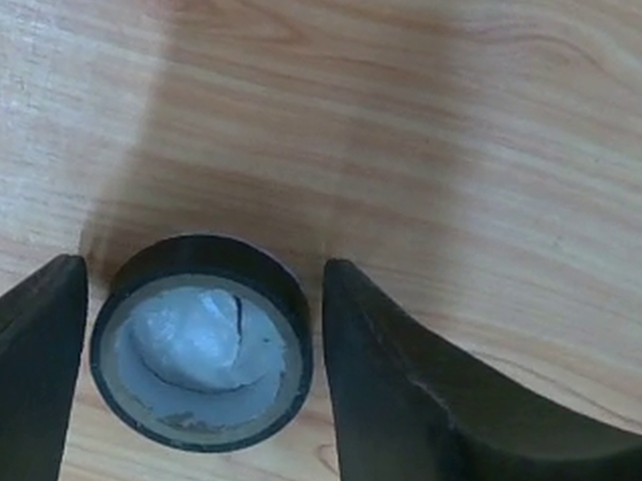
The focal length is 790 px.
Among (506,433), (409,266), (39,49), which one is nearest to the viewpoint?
(506,433)

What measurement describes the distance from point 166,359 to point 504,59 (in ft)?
0.273

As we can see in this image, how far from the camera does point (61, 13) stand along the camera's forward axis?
128 mm

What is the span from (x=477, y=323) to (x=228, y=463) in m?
0.062

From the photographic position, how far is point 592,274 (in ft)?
0.503

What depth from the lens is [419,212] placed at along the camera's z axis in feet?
0.481

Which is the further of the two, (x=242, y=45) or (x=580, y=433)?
(x=242, y=45)

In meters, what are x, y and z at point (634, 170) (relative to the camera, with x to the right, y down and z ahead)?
(0.055, -0.013, 0.144)

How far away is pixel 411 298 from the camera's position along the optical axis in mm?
155

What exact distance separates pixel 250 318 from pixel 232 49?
50 mm

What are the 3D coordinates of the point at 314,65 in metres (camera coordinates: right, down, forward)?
(-0.001, -0.030, 0.134)

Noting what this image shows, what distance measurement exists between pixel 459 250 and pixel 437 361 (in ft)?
0.182

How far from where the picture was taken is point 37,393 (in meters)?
0.112

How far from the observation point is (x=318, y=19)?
13.0 cm

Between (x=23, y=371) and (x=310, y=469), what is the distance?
0.086 meters

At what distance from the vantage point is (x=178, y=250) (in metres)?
0.145

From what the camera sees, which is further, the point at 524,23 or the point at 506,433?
the point at 524,23

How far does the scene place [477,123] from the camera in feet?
0.456

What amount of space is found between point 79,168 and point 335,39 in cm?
5.2

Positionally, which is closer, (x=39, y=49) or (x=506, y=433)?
(x=506, y=433)

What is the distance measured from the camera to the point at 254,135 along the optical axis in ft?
0.457

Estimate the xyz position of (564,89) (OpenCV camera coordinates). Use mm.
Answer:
(41, -26, 137)

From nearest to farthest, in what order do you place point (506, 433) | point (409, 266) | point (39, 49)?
1. point (506, 433)
2. point (39, 49)
3. point (409, 266)
